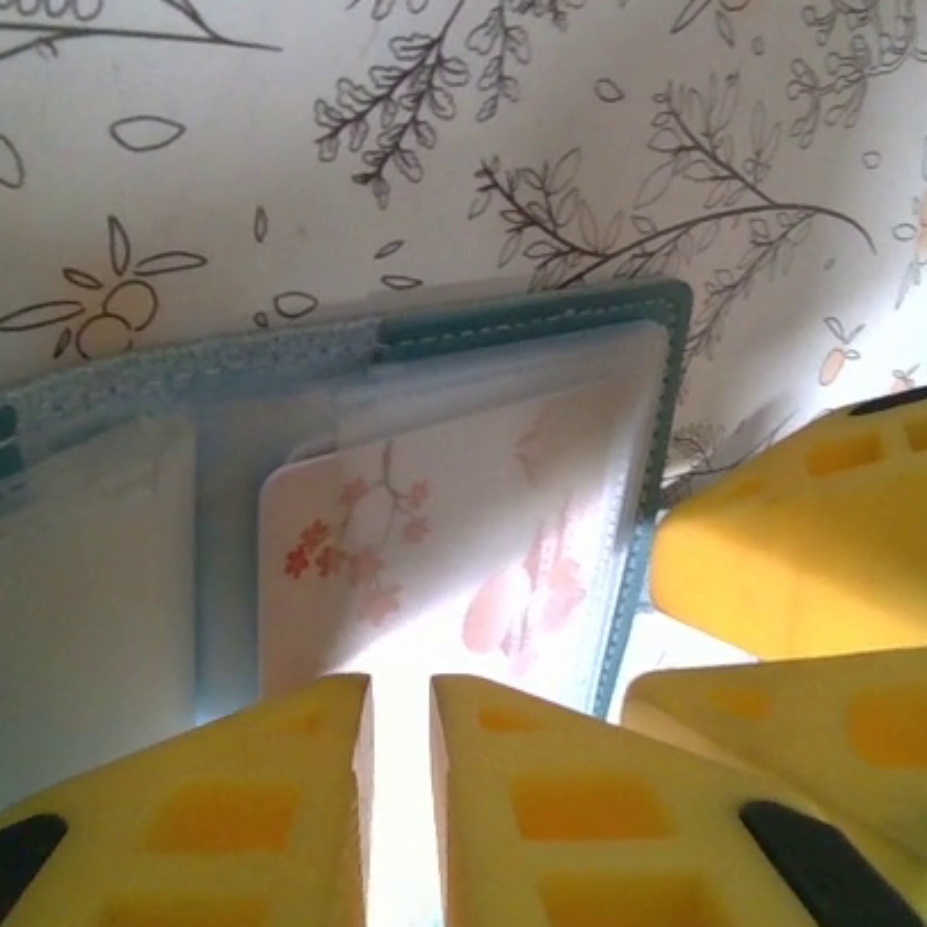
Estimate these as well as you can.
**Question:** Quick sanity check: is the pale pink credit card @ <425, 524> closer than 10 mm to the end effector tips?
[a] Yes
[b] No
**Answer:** b

